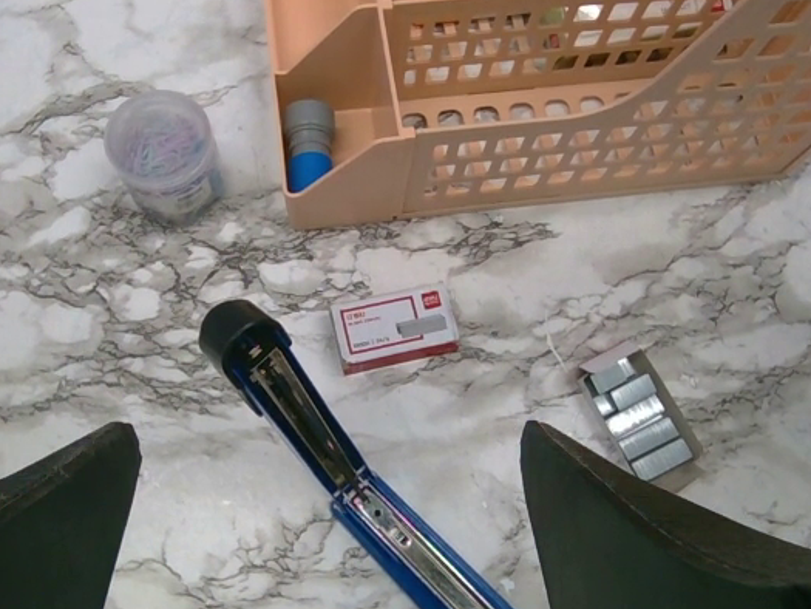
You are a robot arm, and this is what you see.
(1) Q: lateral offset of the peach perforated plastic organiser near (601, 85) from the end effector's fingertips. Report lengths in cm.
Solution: 17.0 cm to the right
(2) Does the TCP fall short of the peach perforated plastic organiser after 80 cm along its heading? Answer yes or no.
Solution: no
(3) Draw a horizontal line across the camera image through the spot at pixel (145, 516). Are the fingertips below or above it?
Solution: above
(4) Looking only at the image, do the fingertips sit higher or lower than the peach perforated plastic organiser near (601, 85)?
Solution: lower
